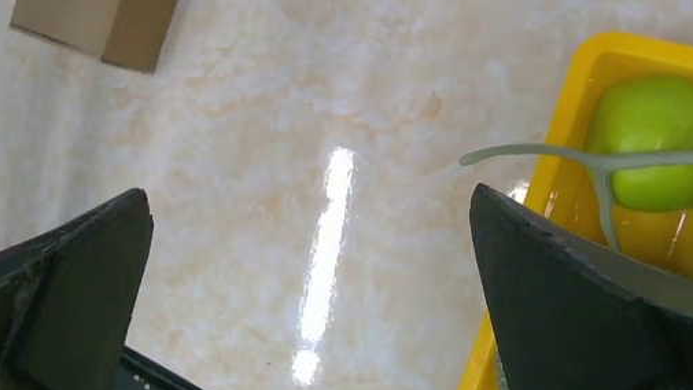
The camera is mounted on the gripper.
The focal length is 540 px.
the green apple at (662, 142) separation from fingertips: 204 millimeters
